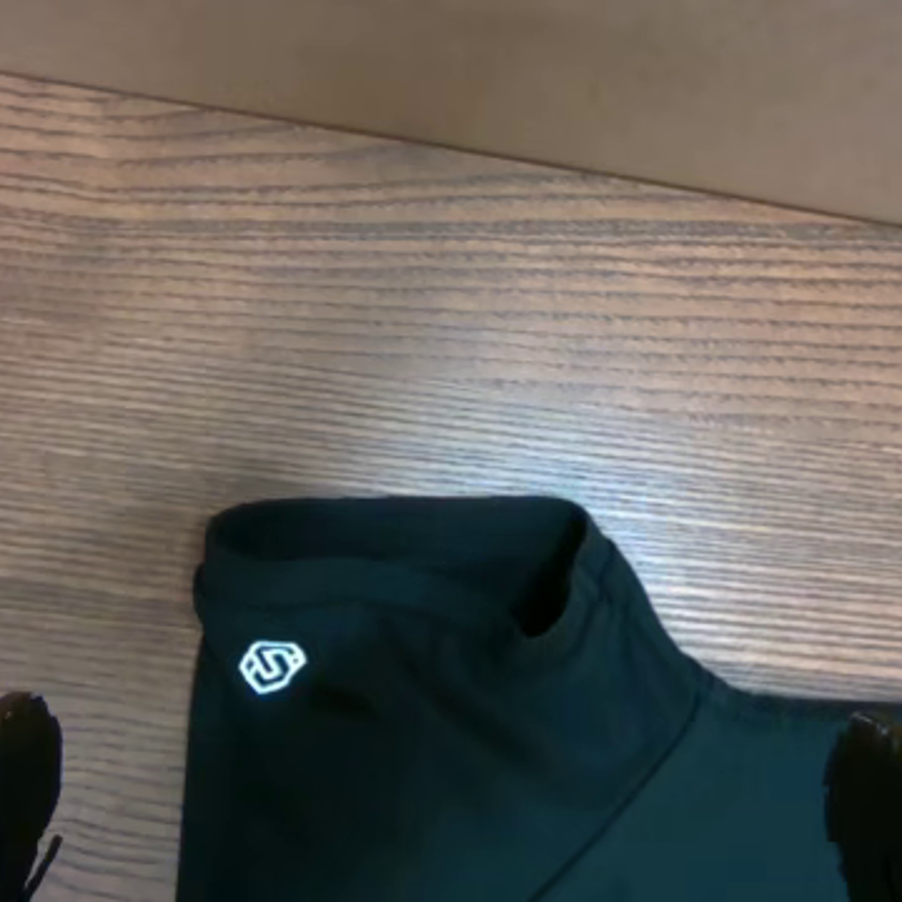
**Cropping away the half of the image with the white logo, which half would be kept, left or right?
1: left
2: right**
2: right

**Left or right: which direction should I push the white logo to close its gap with the photo's centre line?
1: left
2: right**
2: right

